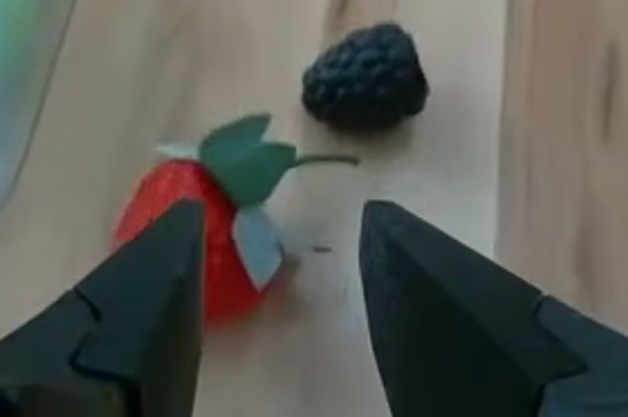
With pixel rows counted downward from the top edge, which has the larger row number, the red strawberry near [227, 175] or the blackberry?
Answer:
the red strawberry
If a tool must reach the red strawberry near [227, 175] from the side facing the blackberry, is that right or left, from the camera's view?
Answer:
right
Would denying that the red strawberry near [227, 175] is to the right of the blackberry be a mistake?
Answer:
no
